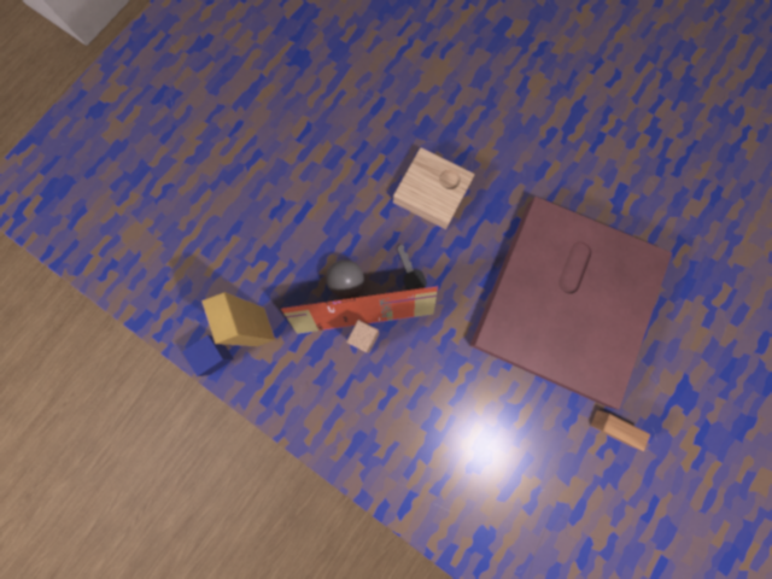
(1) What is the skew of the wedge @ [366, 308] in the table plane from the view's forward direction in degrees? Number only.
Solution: 81
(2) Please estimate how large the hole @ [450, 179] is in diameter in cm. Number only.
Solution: 2.4
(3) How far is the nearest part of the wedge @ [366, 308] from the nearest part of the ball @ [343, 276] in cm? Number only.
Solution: 0.9
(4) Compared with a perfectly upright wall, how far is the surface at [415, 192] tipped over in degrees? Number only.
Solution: 90
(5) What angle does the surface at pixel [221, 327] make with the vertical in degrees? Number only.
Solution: 90
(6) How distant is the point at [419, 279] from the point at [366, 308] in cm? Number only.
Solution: 7.5
